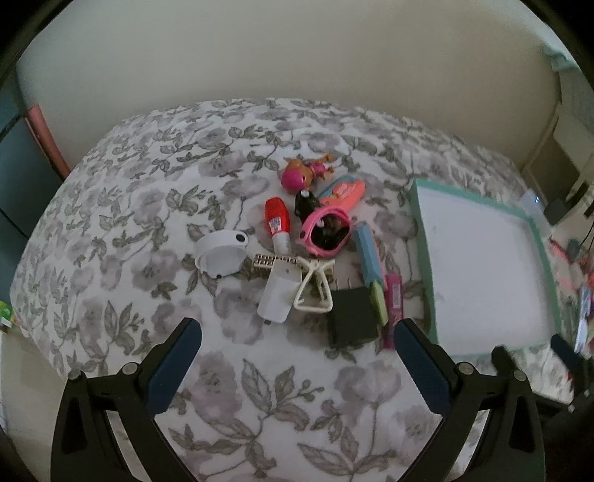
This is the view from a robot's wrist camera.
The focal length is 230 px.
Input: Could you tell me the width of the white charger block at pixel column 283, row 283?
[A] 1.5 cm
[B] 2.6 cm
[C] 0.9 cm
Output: B
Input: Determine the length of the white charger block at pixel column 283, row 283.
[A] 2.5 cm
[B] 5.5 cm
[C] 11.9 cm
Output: B
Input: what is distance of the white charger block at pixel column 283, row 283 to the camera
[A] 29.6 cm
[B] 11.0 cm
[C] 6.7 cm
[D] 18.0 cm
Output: D
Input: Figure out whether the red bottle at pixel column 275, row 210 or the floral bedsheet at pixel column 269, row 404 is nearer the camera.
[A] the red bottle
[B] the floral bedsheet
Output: B
